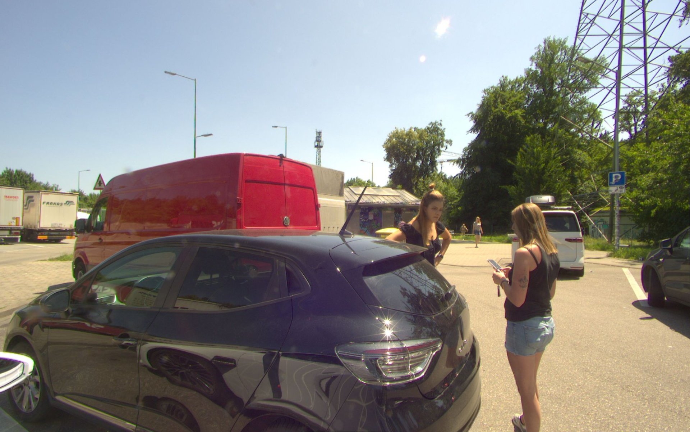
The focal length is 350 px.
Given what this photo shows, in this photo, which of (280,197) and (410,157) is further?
(410,157)

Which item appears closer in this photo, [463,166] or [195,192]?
[195,192]

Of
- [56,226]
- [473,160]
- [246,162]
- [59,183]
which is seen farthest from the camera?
[59,183]

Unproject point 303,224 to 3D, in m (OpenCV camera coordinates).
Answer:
(-0.70, 0.02, 5.87)

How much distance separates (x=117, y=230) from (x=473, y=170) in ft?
176

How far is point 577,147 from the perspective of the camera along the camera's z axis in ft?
162

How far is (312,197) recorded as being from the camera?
612cm

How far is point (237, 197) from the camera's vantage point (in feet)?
16.2

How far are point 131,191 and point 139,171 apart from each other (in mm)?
415

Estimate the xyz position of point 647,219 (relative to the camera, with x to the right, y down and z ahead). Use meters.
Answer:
(22.88, -0.23, 26.73)

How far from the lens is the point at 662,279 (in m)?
6.03

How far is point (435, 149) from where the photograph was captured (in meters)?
63.3

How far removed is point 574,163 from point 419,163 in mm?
23567

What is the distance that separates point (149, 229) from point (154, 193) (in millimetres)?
619

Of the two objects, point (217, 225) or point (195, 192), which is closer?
point (217, 225)

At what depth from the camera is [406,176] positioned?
6450cm

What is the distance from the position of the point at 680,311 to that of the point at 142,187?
32.2 feet

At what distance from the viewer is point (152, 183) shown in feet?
20.8

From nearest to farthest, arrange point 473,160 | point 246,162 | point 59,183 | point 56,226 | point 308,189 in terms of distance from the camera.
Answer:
point 246,162, point 308,189, point 56,226, point 473,160, point 59,183

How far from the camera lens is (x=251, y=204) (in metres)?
5.05

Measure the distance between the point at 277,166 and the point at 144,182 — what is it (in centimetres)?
289

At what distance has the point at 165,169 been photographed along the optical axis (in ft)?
20.1

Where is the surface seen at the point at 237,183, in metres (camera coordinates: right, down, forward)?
(-1.52, -0.53, 4.96)
